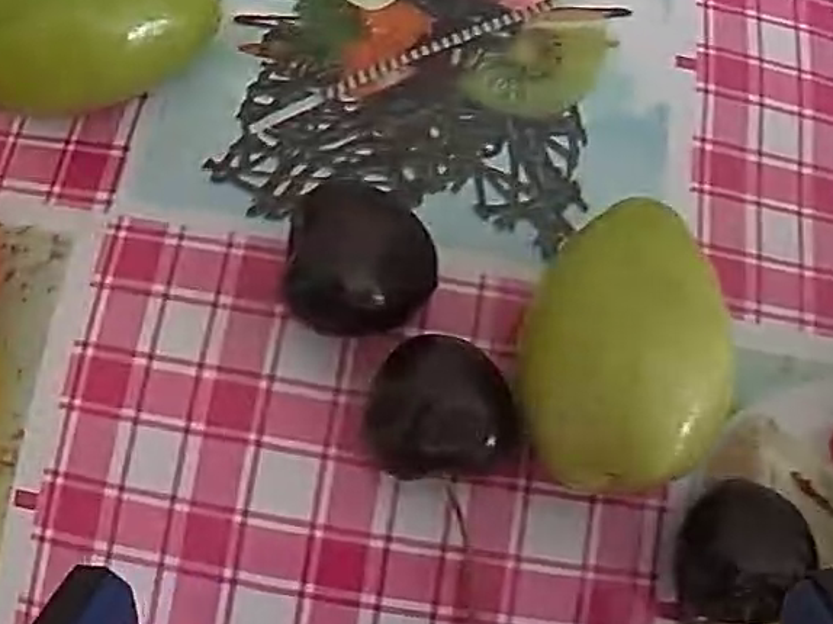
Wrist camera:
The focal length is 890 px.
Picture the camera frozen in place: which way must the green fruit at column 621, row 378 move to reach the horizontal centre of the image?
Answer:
left
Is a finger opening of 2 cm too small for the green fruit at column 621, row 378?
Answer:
yes
